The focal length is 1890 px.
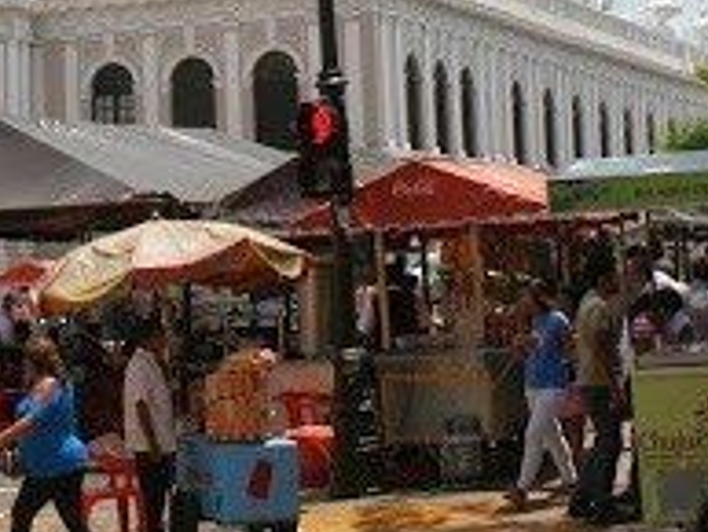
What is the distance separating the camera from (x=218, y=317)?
99.2 ft

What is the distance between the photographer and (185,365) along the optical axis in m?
18.6

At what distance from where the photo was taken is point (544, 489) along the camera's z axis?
46.9ft

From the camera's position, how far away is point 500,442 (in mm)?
15406

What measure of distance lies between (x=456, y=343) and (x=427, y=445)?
2.95 feet

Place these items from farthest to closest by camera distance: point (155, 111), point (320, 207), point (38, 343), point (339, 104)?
point (155, 111) > point (320, 207) > point (339, 104) > point (38, 343)

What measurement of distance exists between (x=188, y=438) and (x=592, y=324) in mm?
2829

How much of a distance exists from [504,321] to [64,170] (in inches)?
219

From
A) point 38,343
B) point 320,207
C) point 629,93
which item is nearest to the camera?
point 38,343

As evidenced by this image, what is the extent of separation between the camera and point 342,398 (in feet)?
45.9

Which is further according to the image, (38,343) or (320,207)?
(320,207)

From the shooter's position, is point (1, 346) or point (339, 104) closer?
point (339, 104)

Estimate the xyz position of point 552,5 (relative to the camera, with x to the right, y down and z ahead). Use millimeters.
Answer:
(5693, -7518, 54651)

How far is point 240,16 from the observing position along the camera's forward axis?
44.9m

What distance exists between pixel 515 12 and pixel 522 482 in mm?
39102

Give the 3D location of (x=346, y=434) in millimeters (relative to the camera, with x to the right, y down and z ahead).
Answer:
(-62, 1254, 14201)

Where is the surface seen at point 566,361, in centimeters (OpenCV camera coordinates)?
(149, 66, 1346)

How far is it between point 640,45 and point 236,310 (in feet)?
110

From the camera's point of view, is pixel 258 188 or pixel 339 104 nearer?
pixel 339 104

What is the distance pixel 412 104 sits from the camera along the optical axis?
46.0 meters

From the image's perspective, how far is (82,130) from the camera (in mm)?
21815

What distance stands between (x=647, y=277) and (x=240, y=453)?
3589 mm

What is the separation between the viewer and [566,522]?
1233 centimetres
